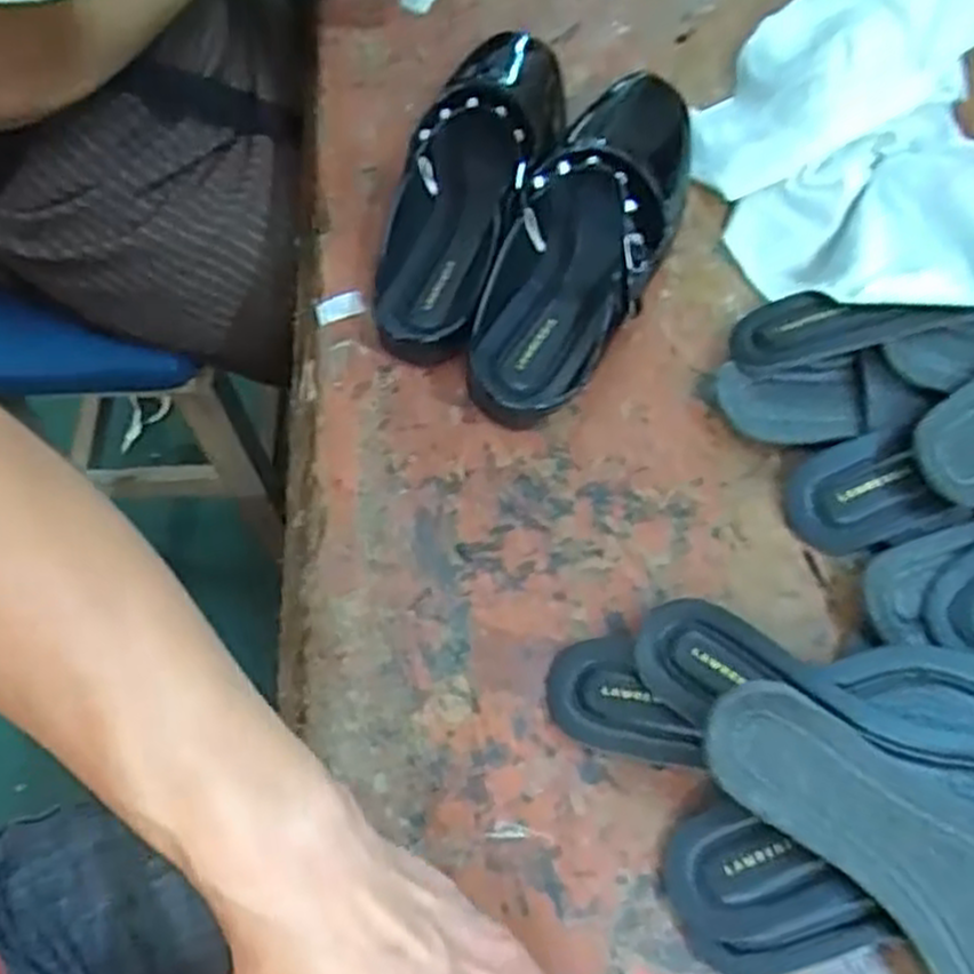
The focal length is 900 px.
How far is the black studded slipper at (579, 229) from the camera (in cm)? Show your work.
Edge pixels: (666, 82), (491, 419)
True size across the line of sight ≈ 20.9 cm
Size in pixels = sqrt((666 - 491)^2 + (419 - 82)^2) = 380 px
Depth = focal length * true size / size in pixels = 900 * 20.9 / 380 = 49.5 cm
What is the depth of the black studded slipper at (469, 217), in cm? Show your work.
Edge pixels: (534, 36), (386, 350)
True size across the line of sight ≈ 19.5 cm
Size in pixels = sqrt((534 - 386)^2 + (350 - 36)^2) = 347 px
Depth = focal length * true size / size in pixels = 900 * 19.5 / 347 = 50.6 cm
